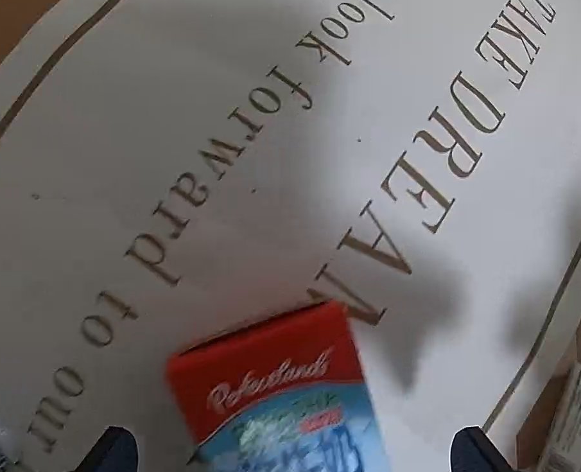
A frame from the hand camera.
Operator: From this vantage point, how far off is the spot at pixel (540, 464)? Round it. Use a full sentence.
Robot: Looking through the camera, the spot at pixel (540, 464) is about 0.14 metres away.
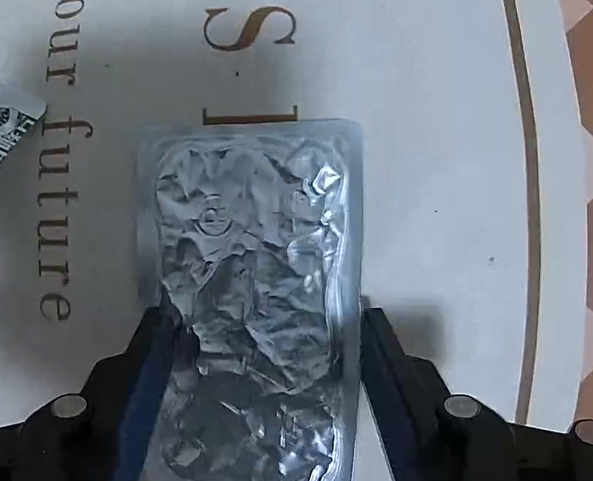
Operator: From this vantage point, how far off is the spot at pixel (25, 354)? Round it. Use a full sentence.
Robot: Looking through the camera, the spot at pixel (25, 354) is about 0.10 metres away.
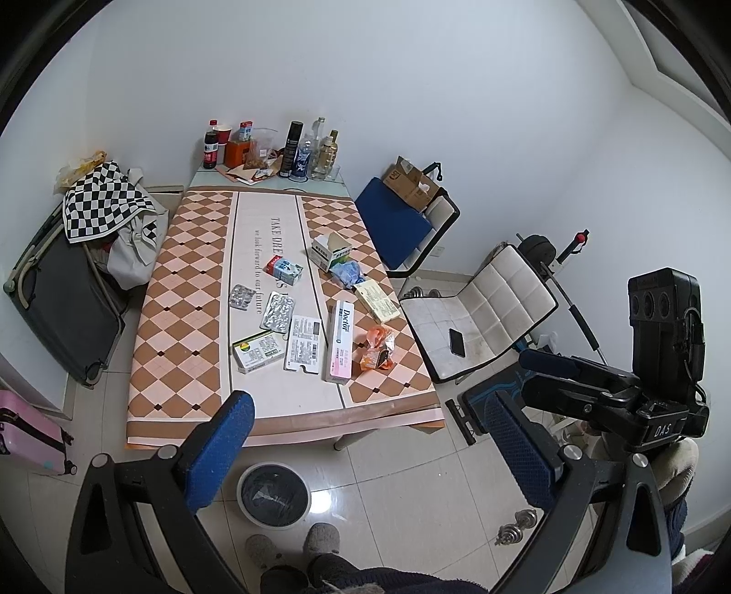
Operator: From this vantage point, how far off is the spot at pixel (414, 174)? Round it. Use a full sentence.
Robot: Looking through the camera, the spot at pixel (414, 174) is about 1.15 metres away.
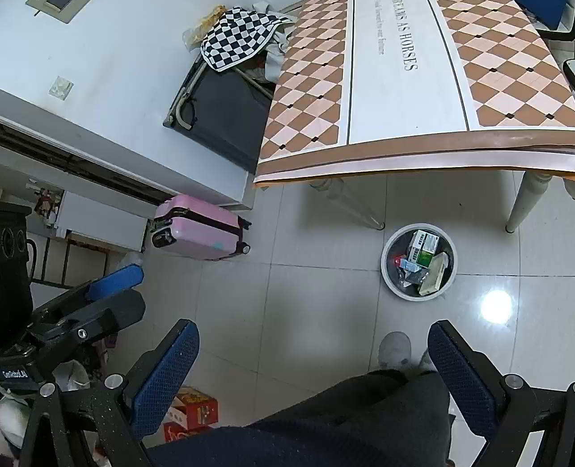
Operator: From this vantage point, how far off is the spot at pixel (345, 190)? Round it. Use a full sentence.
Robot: Looking through the camera, the spot at pixel (345, 190) is about 0.78 metres away.
